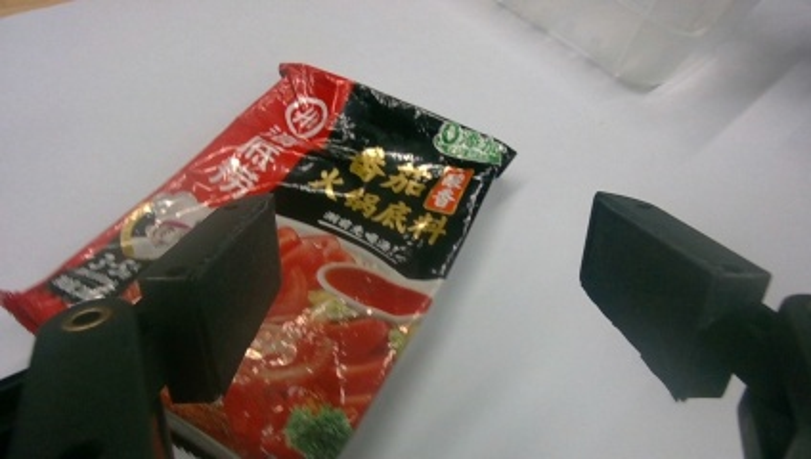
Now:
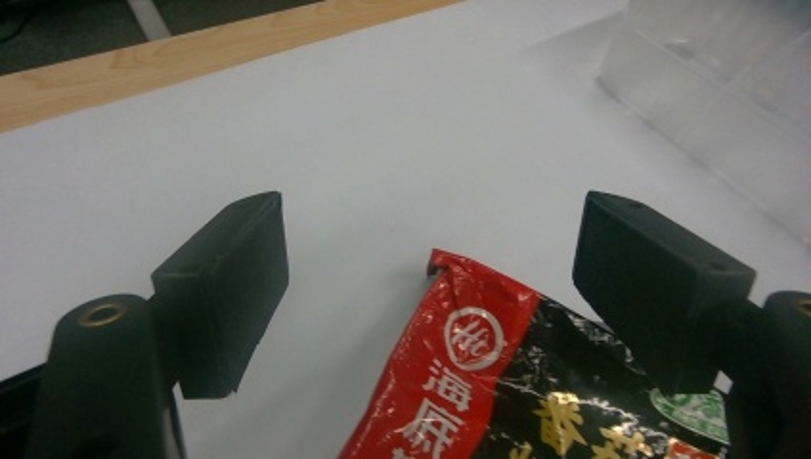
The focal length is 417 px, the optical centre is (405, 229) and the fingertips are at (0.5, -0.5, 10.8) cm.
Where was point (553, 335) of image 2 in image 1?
[365, 109]
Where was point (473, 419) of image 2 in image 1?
[294, 150]
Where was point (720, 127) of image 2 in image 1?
out of view
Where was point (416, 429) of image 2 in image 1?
[247, 148]
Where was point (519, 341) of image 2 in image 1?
[338, 114]
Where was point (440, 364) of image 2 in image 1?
[280, 129]
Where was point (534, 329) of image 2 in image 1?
[349, 105]
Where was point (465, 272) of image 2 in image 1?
[303, 75]
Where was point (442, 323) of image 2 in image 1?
[284, 108]
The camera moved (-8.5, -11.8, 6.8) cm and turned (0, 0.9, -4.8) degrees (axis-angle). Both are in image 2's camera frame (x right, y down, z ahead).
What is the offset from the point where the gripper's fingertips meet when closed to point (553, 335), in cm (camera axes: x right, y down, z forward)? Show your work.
Match in image 1: (365, 109)
Lens distortion: small
With the camera's turn undone = (365, 109) rotated by (0, -0.9, 4.8) degrees = (369, 106)
Parallax in y = 106 - 335 = -229 px
Pixels from centre = 106 - 229 = -123 px
Depth = (focal length * move down - pixels from centre * move ahead) / parallax = (417 * (-11.8) - (-123) * 6.8) / (-229) = (-4920.6 - (-836.4)) / (-229) = -4084.2 / (-229) = 17.8 cm
Right of the camera = (x - centre x) * depth / focal length = (553 - 405) * 17.8 / 417 = 6.3 cm
Down from the camera = (y - centre y) * depth / focal length = (335 - 229) * 17.8 / 417 = 4.5 cm
Offset = (right, down, depth) - fingertips = (6.3, 4.5, 17.8) - (0.5, -0.5, 10.8) = (5.8, 5.0, 7.0) cm
Between the fingers? no
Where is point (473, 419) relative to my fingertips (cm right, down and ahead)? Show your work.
Match in image 1: (294, 150)
Lens distortion: small
With the camera's turn undone = (294, 150) rotated by (0, -0.9, 4.8) degrees = (294, 140)
Parallax in y = 140 - 419 = -279 px
Pixels from centre = 140 - 229 = -89 px
Depth = (focal length * move down - pixels from centre * move ahead) / parallax = (417 * (-11.8) - (-89) * 6.8) / (-279) = (-4920.6 - (-605.2)) / (-279) = -4315.4 / (-279) = 15.5 cm
Right of the camera = (x - centre x) * depth / focal length = (473 - 405) * 15.5 / 417 = 2.5 cm
Down from the camera = (y - centre y) * depth / focal length = (419 - 229) * 15.5 / 417 = 7.1 cm
Offset = (right, down, depth) - fingertips = (2.5, 7.1, 15.5) - (0.5, -0.5, 10.8) = (2.0, 7.6, 4.7) cm
Between the fingers? no
